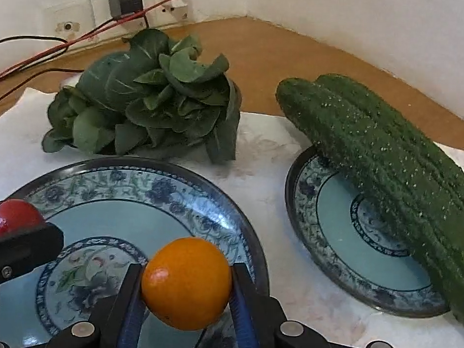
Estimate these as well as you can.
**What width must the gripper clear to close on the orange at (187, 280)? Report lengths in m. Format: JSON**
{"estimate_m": 0.032}

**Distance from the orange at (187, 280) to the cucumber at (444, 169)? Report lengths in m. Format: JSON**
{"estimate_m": 0.164}

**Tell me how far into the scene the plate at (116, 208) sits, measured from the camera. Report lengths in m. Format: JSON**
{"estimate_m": 0.186}

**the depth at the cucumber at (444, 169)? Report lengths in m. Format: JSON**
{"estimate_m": 0.133}

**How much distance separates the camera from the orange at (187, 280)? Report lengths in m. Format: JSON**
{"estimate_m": 0.099}

